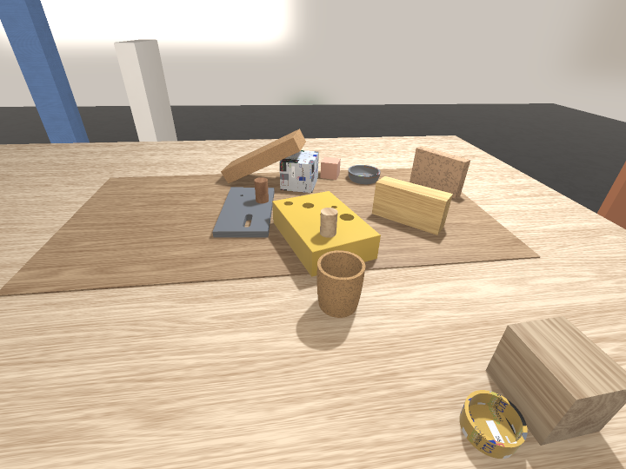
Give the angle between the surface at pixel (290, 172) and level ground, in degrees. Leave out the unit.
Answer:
90
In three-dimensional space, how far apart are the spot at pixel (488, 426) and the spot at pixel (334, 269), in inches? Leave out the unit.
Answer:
7.5
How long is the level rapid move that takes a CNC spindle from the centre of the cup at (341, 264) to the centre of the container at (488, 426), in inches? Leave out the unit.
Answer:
6.6
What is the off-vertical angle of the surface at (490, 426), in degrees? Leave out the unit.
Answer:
90
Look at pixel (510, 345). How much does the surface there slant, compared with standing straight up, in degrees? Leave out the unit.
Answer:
0
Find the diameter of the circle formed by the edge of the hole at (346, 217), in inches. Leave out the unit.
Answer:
0.8
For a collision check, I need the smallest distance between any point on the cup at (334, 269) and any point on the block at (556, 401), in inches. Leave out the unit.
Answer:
5.0
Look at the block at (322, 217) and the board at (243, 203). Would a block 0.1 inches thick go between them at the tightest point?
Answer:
Yes.
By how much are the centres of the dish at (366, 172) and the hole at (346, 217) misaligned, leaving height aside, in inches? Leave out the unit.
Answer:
9.0
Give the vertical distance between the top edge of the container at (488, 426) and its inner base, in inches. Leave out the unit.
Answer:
0.6
